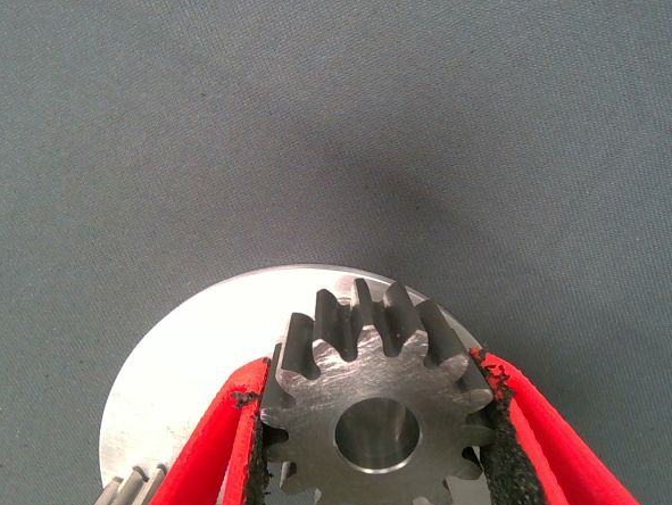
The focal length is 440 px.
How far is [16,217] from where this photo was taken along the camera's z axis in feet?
0.426

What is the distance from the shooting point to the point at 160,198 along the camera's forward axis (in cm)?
13.0

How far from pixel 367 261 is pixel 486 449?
0.068 metres

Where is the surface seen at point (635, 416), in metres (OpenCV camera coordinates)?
(0.103, 0.057, 0.150)

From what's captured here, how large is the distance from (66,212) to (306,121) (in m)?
0.077

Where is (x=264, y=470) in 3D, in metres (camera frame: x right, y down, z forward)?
(-0.012, 0.037, 0.073)

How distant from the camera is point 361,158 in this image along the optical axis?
0.129 m

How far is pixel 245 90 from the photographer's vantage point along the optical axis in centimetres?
12.4

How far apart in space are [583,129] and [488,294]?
0.187 ft

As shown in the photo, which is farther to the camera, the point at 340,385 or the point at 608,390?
the point at 608,390

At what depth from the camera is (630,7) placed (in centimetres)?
12.3

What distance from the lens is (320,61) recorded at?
0.123 meters

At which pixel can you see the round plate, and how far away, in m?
[179,372], 0.135 m

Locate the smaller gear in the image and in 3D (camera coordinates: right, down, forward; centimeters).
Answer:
(376, 421), at (0.8, 3.1, 8.1)

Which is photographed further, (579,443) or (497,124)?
(497,124)

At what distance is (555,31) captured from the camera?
0.404ft

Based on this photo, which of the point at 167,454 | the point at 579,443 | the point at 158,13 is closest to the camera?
the point at 579,443

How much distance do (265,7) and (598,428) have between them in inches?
6.80

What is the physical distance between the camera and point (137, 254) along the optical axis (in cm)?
13.3
